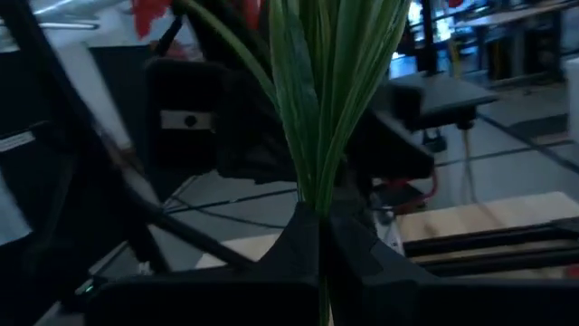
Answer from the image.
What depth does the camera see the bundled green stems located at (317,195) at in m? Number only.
0.11
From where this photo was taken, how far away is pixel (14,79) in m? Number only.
2.04
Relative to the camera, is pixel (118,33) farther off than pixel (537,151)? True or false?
True
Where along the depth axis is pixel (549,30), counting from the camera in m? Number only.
3.27
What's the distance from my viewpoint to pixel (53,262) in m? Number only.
0.59
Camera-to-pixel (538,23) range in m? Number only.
3.29
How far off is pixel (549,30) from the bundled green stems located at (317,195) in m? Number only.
4.53
